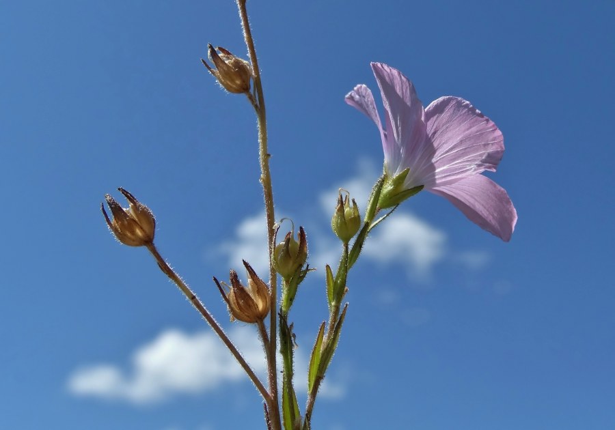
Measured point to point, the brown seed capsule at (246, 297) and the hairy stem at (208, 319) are 6 mm apart.
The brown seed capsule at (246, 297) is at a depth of 119 mm.
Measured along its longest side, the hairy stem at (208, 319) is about 26 mm.
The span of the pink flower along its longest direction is 30 mm.
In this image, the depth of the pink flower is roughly 137 mm.
